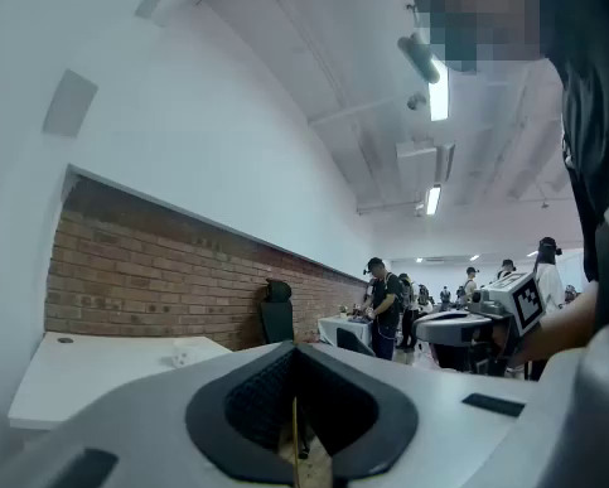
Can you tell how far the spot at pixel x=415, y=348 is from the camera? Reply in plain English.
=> The estimated depth of the spot at pixel x=415, y=348 from the camera is 3.34 metres.
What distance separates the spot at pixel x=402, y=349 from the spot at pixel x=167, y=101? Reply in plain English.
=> The Euclidean distance from the spot at pixel x=402, y=349 to the spot at pixel x=167, y=101 measures 4.69 metres.
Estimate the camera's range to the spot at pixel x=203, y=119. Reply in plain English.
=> The camera is separated from the spot at pixel x=203, y=119 by 0.94 metres.
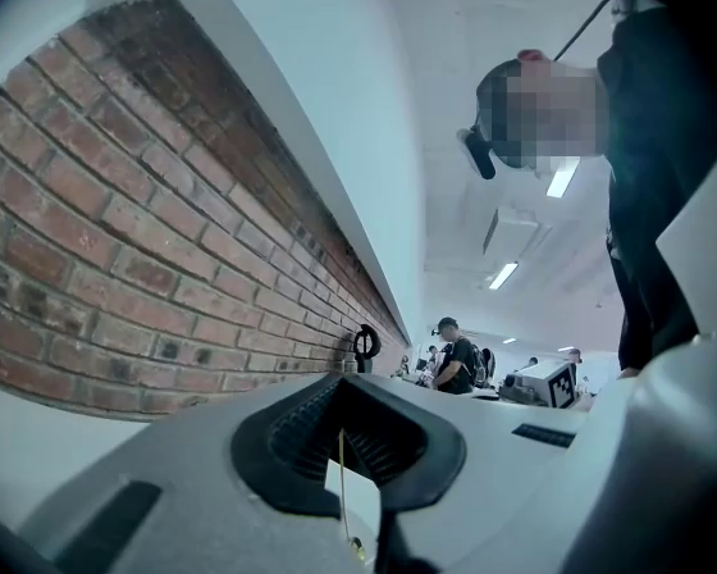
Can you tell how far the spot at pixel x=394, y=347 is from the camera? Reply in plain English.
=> The estimated depth of the spot at pixel x=394, y=347 from the camera is 2.82 metres.
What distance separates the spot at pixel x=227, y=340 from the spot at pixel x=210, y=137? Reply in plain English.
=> The Euclidean distance from the spot at pixel x=227, y=340 to the spot at pixel x=210, y=137 measures 0.45 metres.
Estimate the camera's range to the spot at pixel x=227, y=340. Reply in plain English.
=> The camera is separated from the spot at pixel x=227, y=340 by 0.39 metres.
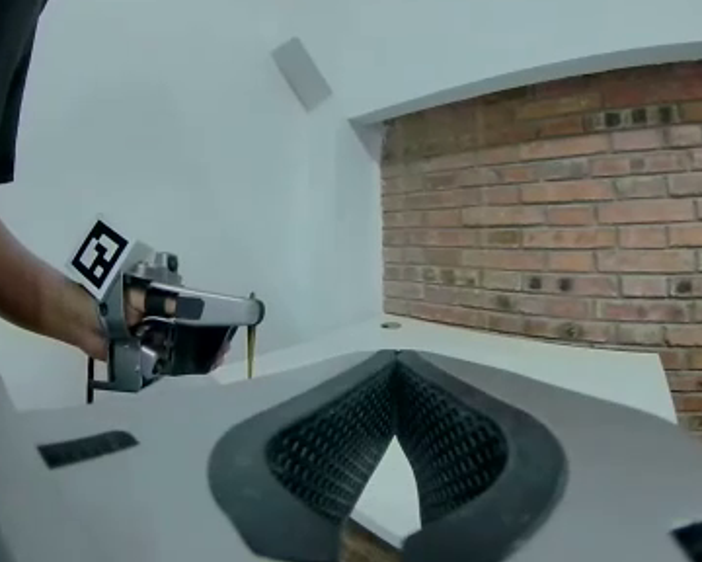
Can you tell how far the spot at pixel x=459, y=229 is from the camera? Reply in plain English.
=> The estimated depth of the spot at pixel x=459, y=229 from the camera is 0.81 metres.
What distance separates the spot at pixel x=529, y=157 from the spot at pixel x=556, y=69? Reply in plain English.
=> The Euclidean distance from the spot at pixel x=529, y=157 to the spot at pixel x=556, y=69 measures 0.24 metres.
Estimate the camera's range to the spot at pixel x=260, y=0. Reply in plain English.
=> The camera is separated from the spot at pixel x=260, y=0 by 0.72 metres.
